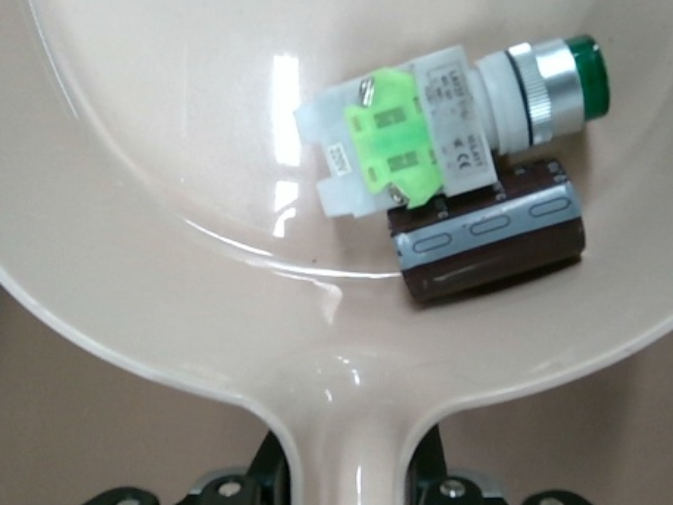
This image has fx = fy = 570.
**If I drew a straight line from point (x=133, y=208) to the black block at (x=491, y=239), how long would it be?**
About 11.2 cm.

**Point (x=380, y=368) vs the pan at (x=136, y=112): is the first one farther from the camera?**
no

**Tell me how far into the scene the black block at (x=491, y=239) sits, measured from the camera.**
17.4 cm from the camera.

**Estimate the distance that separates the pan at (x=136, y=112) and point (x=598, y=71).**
They're about 14.2 cm apart.

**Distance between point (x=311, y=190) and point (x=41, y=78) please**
About 8.5 cm apart.

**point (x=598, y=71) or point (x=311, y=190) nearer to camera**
Point (x=598, y=71), by the look of it.

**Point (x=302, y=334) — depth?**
That's 16.9 cm.

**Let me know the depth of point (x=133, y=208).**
18.4 cm.

